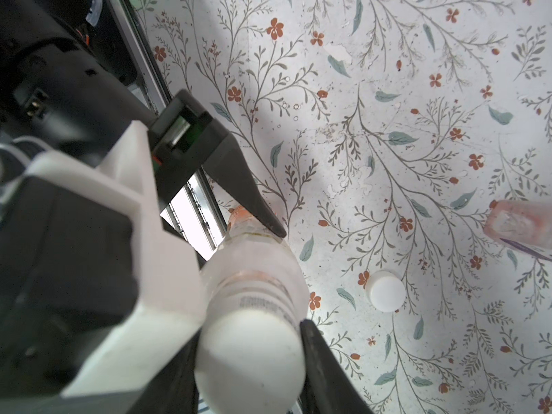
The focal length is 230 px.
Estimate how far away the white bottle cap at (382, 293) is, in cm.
24.2
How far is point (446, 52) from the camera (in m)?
0.244
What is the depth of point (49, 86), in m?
0.101
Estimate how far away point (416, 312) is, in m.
0.266
